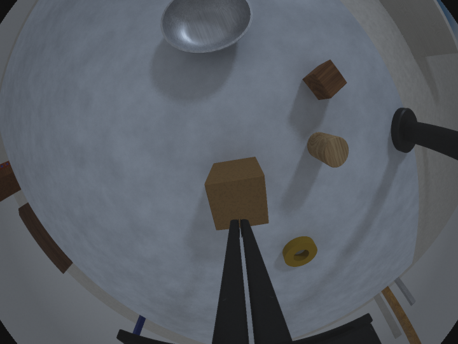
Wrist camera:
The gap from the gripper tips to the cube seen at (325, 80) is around 193 millimetres.
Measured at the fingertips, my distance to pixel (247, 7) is 257 millimetres.
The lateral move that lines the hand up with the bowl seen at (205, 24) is 41 millimetres to the left.
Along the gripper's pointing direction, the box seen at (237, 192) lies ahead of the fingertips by 28 millimetres.
